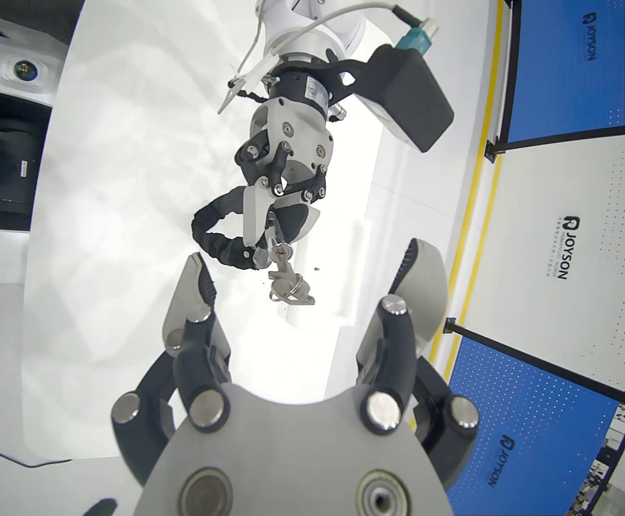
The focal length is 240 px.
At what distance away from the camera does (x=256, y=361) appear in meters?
0.51

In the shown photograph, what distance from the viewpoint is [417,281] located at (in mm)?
83

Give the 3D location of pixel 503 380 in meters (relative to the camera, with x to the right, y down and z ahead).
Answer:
(1.475, 0.958, 1.585)

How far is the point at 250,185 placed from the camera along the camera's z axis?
0.638 ft

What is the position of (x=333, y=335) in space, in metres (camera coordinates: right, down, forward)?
(0.077, 0.218, 0.594)

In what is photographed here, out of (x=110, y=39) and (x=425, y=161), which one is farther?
(x=425, y=161)

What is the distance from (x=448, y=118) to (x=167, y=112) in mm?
416

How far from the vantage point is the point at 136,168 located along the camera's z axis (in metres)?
0.37

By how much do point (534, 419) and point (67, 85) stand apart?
256.4 cm

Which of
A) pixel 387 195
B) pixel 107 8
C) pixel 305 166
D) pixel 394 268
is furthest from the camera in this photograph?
pixel 394 268

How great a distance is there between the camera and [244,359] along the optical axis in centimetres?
49.8

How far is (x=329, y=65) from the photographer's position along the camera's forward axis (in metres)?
0.20

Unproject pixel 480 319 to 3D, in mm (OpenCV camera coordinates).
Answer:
(1443, 564, 1817)

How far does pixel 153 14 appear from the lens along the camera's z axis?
338 mm

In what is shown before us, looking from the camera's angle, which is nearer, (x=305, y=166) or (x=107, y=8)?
(x=305, y=166)

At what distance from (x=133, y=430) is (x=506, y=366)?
2309 mm

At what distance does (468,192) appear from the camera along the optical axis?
70.27 inches

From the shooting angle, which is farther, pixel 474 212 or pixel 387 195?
pixel 474 212

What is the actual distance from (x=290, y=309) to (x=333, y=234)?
0.19m

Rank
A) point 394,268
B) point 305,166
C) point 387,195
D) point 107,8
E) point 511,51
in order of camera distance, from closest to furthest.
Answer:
point 305,166, point 107,8, point 387,195, point 394,268, point 511,51

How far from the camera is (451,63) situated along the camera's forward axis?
57.93 inches

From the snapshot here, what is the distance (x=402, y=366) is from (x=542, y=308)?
2.15 m

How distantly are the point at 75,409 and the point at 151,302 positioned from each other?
0.22 meters
